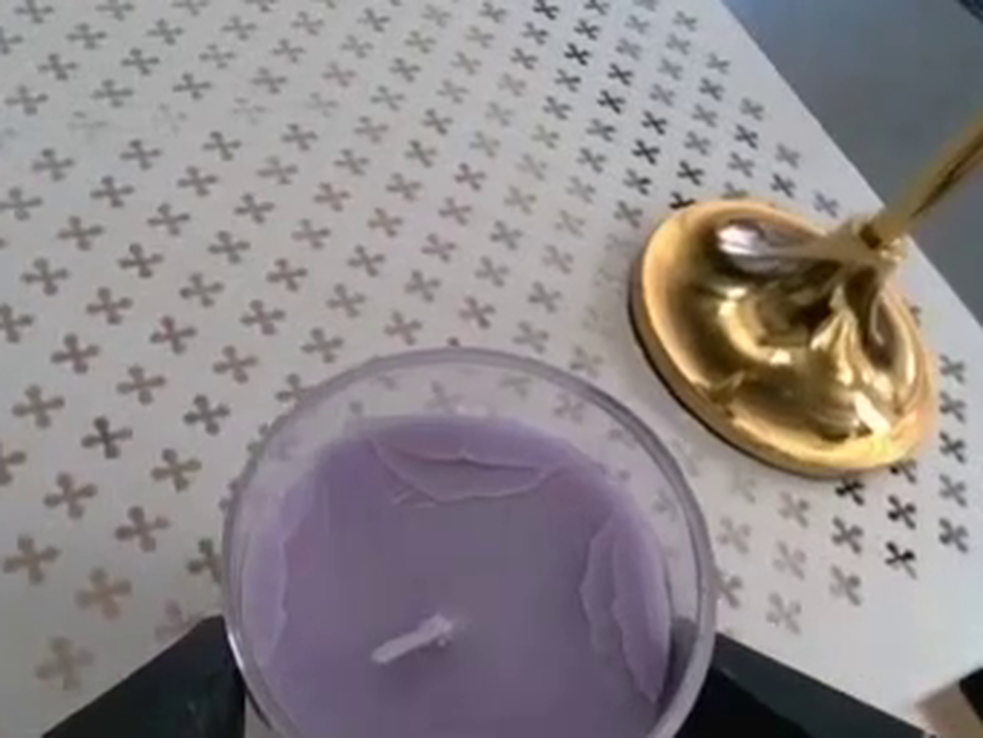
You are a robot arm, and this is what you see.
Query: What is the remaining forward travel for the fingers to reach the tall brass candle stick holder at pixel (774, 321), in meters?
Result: 0.082 m
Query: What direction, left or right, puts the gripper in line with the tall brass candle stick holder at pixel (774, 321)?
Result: right
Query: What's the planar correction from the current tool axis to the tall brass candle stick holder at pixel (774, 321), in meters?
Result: right 0.064 m; up 0.025 m
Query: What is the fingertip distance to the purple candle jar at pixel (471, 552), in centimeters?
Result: 1.4 cm
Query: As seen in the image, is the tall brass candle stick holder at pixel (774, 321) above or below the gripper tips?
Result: above
